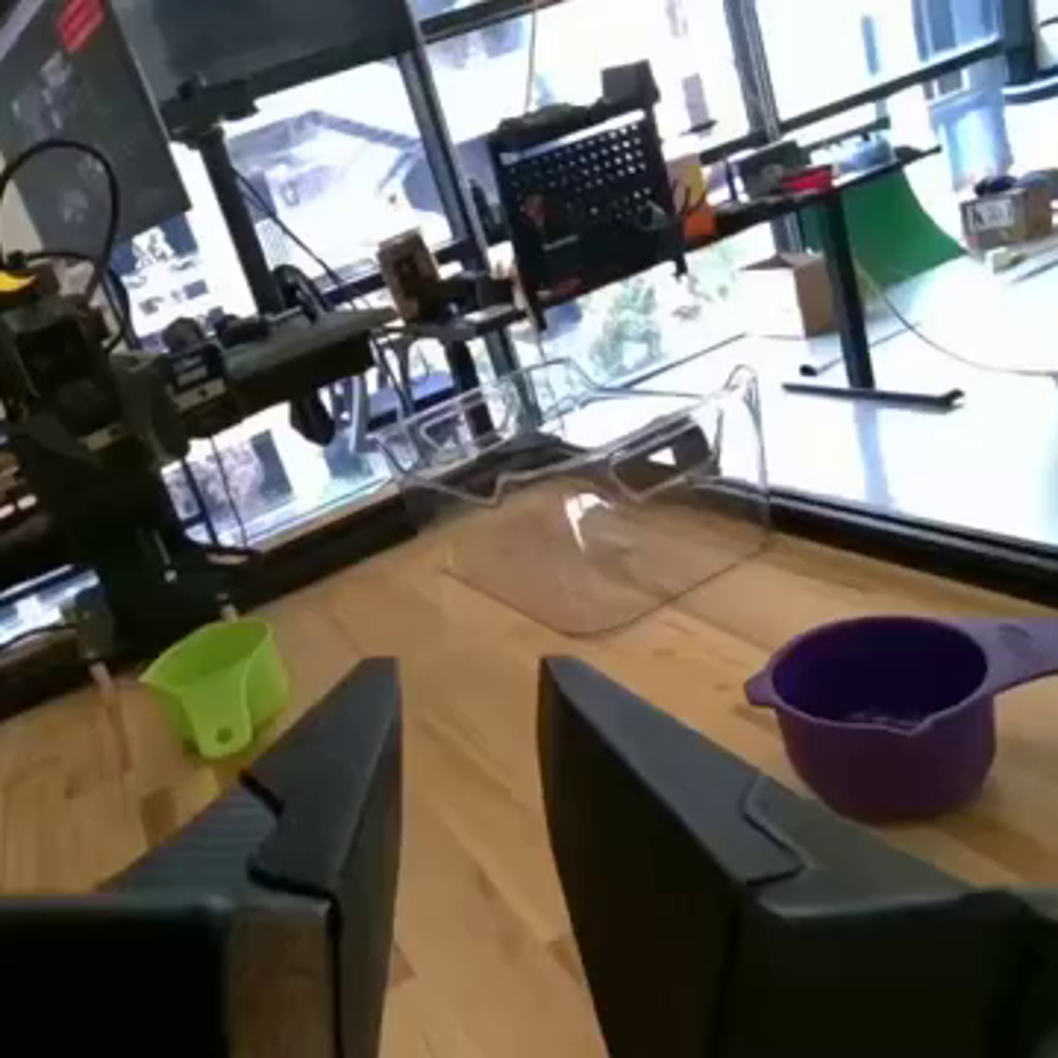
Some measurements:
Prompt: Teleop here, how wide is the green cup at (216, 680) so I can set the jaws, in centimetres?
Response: 7.3 cm

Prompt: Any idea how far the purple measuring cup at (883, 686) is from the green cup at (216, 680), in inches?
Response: 13.3 in

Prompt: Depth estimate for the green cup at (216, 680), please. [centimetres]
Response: 54.0 cm

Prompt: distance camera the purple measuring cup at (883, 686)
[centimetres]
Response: 36.5 cm

